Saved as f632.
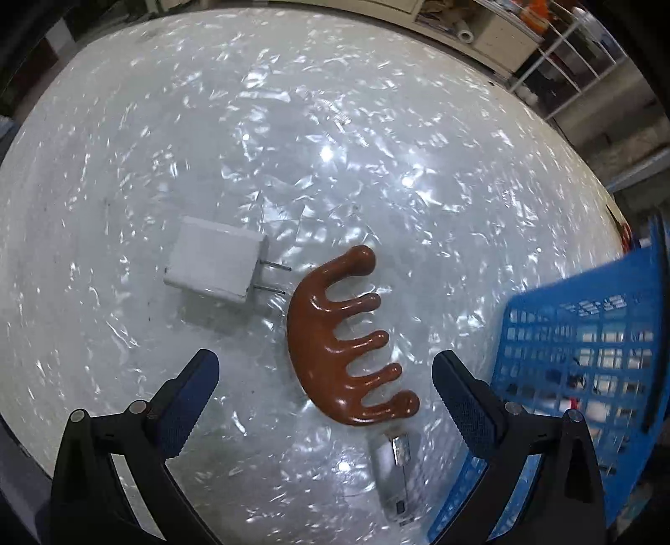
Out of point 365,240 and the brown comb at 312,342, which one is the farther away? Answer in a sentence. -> Between point 365,240 and the brown comb at 312,342, the more distant from the lens is point 365,240.
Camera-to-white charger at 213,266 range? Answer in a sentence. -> From the viewpoint of this photo, the white charger at 213,266 is 12 cm away.
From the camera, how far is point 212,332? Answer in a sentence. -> From the viewpoint of this photo, point 212,332 is 14 cm away.
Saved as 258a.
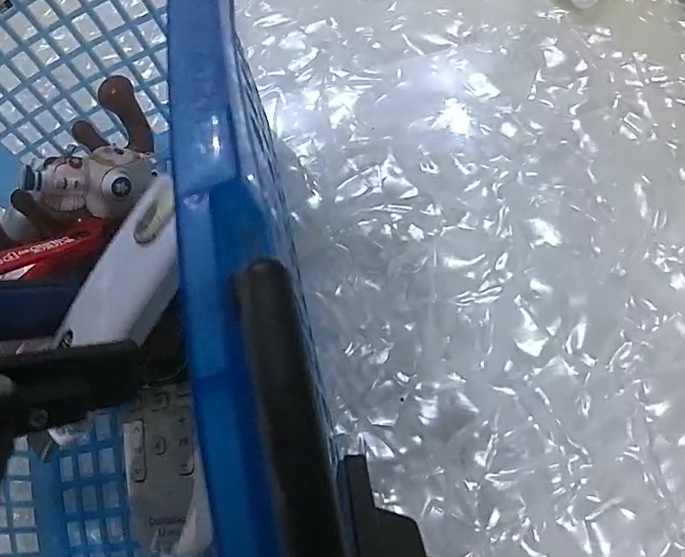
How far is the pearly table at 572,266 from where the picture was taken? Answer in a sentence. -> From the viewpoint of this photo, the pearly table at 572,266 is 19 cm away.
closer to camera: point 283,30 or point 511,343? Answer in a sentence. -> Weighing point 283,30 against point 511,343 for camera distance, the nearer is point 511,343.
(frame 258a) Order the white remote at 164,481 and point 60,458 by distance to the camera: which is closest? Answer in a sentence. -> From the camera's viewpoint, the closer of the white remote at 164,481 and point 60,458 is the white remote at 164,481.
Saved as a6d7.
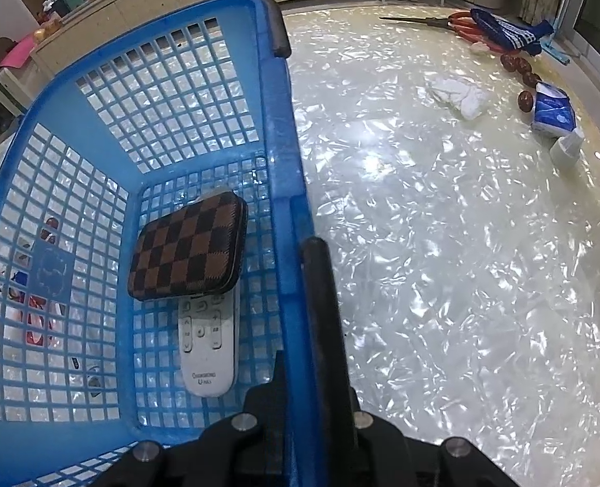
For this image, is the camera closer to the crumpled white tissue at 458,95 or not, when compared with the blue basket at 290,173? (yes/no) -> no
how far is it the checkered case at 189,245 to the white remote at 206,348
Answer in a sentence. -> The segment joining the checkered case at 189,245 and the white remote at 206,348 has a length of 6 cm.
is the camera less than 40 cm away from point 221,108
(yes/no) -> yes
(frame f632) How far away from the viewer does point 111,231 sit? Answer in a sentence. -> Point 111,231 sits 13 cm from the camera.
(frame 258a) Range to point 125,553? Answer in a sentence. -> The z-distance from the camera to point 125,553 is 18 cm.
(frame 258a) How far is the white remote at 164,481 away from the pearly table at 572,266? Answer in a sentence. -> The straight-line distance between the white remote at 164,481 and the pearly table at 572,266 is 17 cm.
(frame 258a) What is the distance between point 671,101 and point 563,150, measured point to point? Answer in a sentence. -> The straight-line distance between point 671,101 and point 563,150 is 7 cm.
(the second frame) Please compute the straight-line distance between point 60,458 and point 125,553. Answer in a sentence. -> The direct distance between point 60,458 and point 125,553 works out to 6 cm.
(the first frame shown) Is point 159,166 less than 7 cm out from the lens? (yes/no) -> no
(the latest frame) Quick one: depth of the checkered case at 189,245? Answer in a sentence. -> The z-distance from the camera to the checkered case at 189,245 is 18 cm.
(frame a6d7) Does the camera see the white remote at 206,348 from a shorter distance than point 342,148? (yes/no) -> yes
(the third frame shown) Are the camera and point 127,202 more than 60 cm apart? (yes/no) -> no
